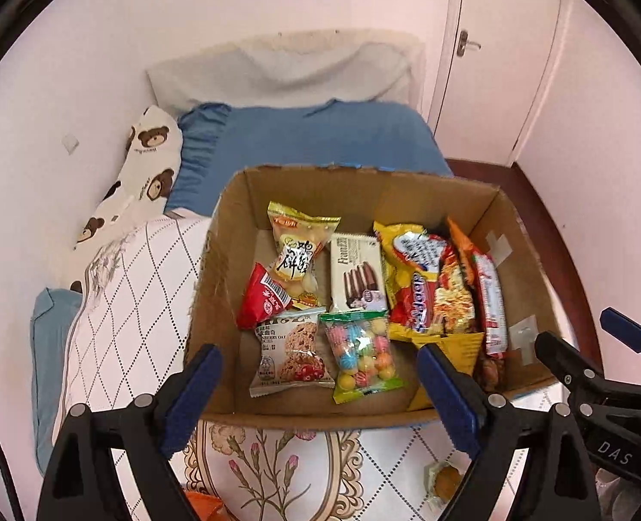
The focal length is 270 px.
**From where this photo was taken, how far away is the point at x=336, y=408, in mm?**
227 mm

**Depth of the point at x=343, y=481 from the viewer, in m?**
0.199 m

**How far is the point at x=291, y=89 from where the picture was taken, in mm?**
1158 mm

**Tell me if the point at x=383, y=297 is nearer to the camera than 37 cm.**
Yes

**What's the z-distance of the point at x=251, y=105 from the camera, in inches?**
47.7 in

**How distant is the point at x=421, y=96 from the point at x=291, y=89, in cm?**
72.8 cm

